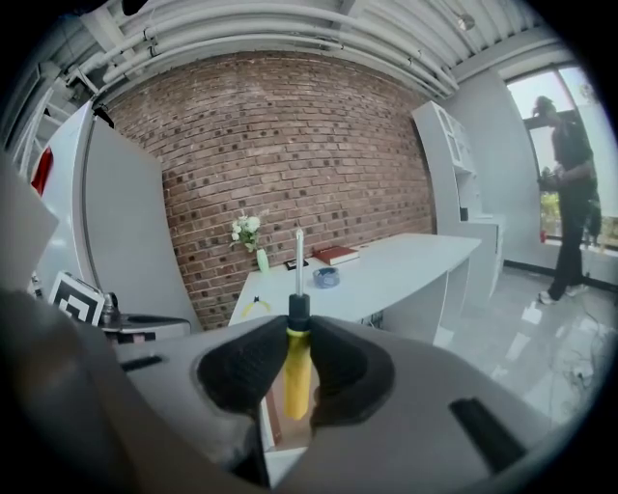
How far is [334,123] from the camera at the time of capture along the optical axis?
0.822 meters

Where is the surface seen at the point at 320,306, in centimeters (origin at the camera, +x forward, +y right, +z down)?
(37.5, 4.3, 16.2)

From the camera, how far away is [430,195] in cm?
114.2

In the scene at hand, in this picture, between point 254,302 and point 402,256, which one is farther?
point 402,256

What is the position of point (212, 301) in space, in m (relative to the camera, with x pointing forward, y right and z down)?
(0.770, -0.550, 0.335)

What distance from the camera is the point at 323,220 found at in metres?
0.882

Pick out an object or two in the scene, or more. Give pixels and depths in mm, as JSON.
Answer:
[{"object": "screwdriver", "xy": [296, 372], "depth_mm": 99}]

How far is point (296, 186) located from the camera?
0.816 meters

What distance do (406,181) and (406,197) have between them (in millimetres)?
137

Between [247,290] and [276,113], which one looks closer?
[247,290]

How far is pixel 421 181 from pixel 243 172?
4.901 ft

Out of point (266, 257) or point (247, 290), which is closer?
point (247, 290)

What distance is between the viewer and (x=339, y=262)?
26.17 inches

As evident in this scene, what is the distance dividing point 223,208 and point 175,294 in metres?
0.512

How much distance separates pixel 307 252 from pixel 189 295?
77.4 centimetres

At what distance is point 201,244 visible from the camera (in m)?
0.719

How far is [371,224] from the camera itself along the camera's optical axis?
3.213 feet

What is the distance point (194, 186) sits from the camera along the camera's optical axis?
66.7 centimetres
